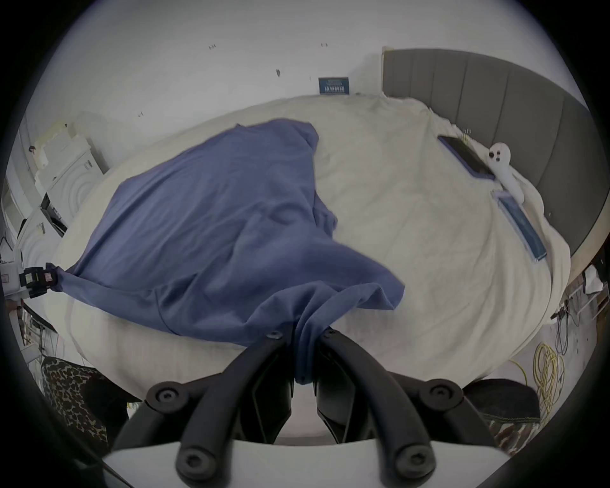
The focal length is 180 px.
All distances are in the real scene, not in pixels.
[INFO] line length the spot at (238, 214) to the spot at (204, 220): 51 mm
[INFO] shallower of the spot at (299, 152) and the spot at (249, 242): The spot at (249, 242)
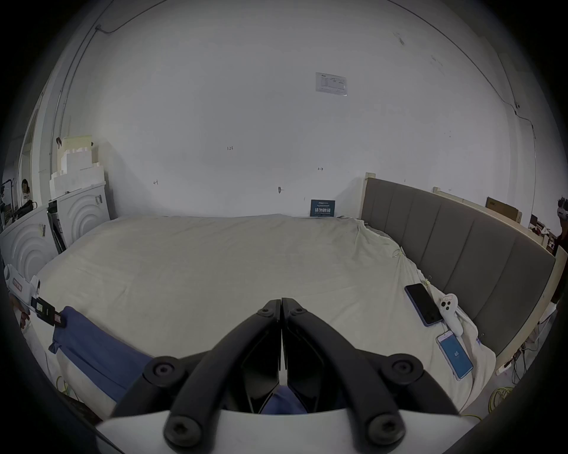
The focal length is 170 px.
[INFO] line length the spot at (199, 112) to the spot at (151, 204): 822 mm
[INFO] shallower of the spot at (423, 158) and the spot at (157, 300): The spot at (157, 300)
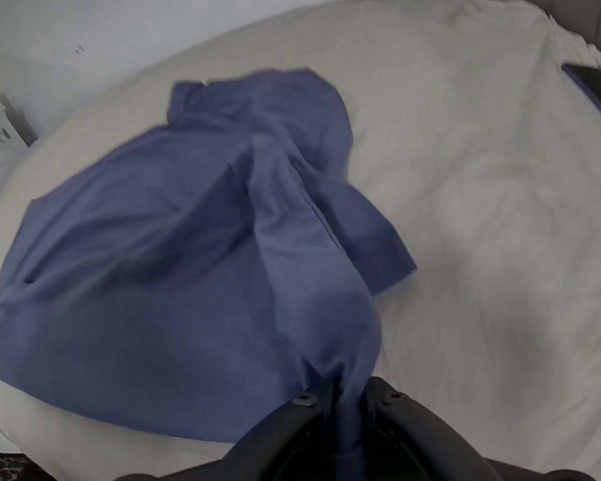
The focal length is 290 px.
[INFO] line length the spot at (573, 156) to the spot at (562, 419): 207 mm
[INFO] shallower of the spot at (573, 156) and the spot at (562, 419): The spot at (562, 419)
